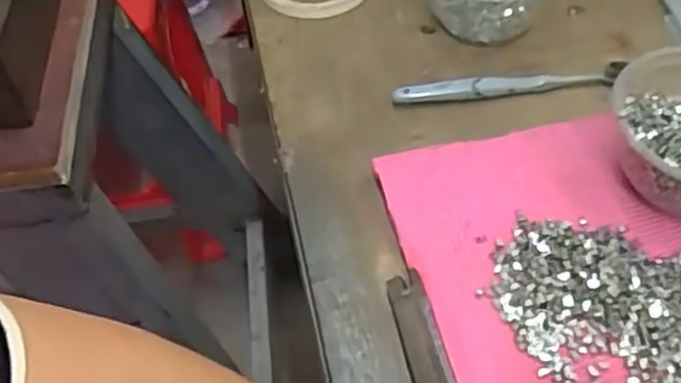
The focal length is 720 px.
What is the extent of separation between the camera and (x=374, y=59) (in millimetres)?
558

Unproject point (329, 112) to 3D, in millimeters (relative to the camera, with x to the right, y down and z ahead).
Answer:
(-8, -59, 526)

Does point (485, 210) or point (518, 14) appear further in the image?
point (518, 14)

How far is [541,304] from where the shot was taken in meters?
0.41

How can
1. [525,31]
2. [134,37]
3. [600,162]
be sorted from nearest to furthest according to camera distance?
[600,162] < [525,31] < [134,37]

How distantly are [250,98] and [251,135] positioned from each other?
0.632 ft

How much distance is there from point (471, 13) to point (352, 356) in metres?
0.29

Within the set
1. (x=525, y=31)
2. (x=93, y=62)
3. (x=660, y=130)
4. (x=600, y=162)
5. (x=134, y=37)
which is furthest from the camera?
(x=134, y=37)

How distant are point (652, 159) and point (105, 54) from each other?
1.655ft

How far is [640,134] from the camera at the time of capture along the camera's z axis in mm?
412

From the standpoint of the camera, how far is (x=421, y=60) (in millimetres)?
552

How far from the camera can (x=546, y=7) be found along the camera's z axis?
57.8cm

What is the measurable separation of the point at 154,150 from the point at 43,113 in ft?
1.36

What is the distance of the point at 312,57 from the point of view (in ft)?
1.84

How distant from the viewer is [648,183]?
1.391 ft

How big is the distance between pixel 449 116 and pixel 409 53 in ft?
0.26

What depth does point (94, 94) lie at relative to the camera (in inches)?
26.55

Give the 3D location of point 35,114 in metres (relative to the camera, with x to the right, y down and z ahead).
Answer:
(-0.238, -0.062, 0.578)

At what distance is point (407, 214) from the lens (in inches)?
17.63

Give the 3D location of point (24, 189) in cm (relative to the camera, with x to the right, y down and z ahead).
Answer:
(-23.9, -0.3, 56.8)

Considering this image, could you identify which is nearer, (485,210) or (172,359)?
(172,359)

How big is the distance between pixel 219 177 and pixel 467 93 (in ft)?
1.88
